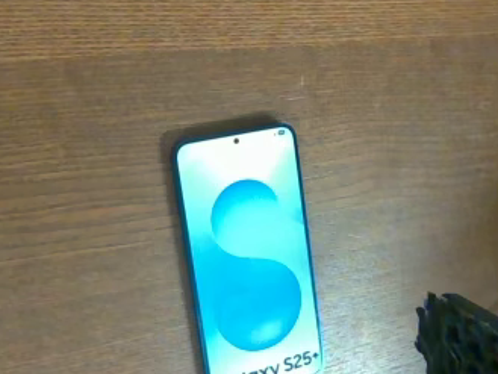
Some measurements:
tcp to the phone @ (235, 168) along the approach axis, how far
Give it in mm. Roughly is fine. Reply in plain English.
About 177 mm along the axis.
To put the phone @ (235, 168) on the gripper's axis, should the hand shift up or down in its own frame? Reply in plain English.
Shift down.
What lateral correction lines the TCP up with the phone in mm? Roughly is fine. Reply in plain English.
18 mm right.
